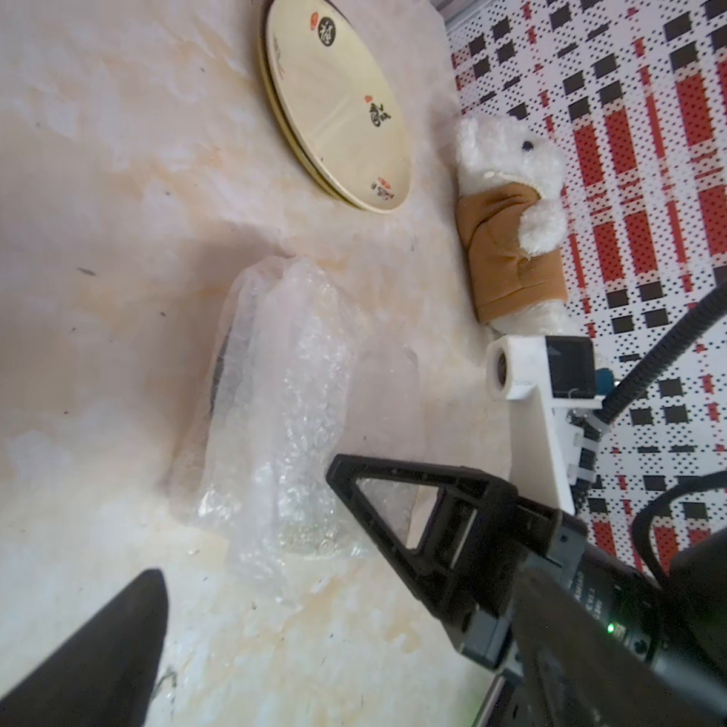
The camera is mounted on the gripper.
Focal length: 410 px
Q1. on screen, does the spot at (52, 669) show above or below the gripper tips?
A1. below

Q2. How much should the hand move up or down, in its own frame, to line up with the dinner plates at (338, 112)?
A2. up 10.5 centimeters

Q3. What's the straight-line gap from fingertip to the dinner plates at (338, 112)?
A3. ~31.4 centimeters

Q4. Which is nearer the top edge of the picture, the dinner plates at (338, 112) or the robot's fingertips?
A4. the dinner plates at (338, 112)

